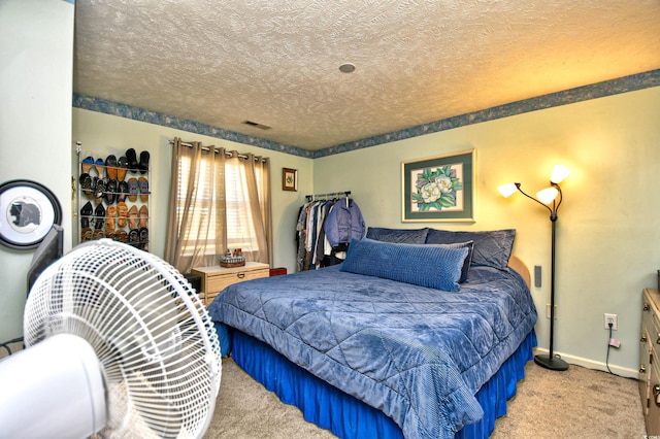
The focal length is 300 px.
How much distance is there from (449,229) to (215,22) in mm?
2679

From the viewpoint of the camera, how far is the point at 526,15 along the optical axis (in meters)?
1.61

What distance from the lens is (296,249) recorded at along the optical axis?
4.34 meters

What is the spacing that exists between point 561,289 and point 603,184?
2.90 ft

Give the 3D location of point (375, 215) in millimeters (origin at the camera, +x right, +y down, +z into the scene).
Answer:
(574, -45, 3785)

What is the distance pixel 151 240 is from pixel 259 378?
6.09ft

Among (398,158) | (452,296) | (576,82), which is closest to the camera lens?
(452,296)

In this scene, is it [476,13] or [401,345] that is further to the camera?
[476,13]

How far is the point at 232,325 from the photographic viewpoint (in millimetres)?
2152

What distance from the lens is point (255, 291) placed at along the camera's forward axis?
2.09 meters

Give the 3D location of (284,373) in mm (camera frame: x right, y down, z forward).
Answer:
(-288, 968, 1898)

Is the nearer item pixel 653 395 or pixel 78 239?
pixel 653 395

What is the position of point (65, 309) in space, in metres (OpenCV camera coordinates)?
(-0.55, 0.19, 0.62)

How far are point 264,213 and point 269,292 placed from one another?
200 centimetres

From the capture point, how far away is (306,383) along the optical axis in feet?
5.69

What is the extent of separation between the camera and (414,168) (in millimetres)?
3422

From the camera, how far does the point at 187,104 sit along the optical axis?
2.81 metres

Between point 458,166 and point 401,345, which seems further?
point 458,166

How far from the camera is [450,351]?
1.26m

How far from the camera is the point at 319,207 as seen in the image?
3.97 meters

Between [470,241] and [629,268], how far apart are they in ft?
3.61

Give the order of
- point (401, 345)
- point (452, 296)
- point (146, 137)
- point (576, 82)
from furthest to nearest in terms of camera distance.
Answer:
point (146, 137), point (576, 82), point (452, 296), point (401, 345)

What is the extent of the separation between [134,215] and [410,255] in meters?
2.55
